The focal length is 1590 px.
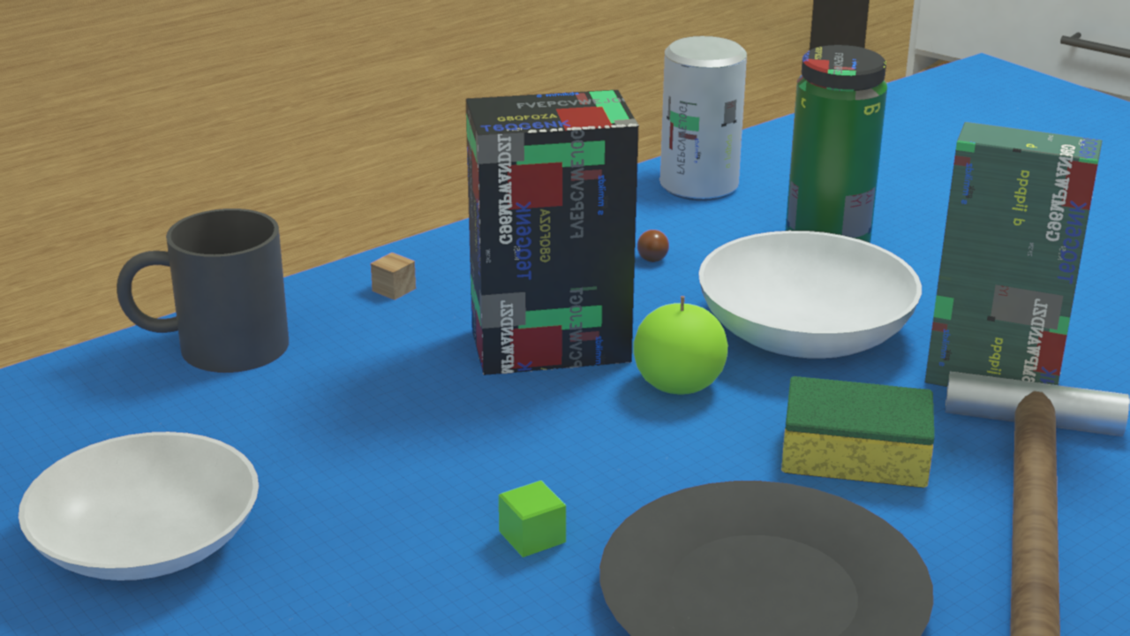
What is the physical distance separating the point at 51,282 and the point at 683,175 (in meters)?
1.523

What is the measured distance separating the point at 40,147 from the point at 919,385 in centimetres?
232.8

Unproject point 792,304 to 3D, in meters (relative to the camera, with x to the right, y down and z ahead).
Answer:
(0.165, -0.010, 1.152)

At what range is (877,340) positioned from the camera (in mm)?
1059

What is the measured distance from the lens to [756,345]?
42.70 inches

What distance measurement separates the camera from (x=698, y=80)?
126.3cm

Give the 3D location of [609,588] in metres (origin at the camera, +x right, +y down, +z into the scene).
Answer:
(0.024, 0.144, 0.849)

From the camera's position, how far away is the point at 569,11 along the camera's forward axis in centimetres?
372.9

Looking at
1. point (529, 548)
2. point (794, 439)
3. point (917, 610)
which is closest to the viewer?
point (917, 610)

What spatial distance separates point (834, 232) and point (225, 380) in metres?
0.468

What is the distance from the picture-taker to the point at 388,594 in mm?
866

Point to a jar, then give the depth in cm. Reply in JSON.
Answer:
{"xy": [837, 141], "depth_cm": 117.2}

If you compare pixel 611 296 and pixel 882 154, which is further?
pixel 882 154

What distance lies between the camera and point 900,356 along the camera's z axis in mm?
1095

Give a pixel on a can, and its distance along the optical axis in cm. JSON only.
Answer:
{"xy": [702, 117], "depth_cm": 127.8}

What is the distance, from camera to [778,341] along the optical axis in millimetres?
1052

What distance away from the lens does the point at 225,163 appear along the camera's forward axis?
9.641 ft

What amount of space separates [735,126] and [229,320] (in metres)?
0.462

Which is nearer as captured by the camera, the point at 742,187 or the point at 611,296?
the point at 611,296
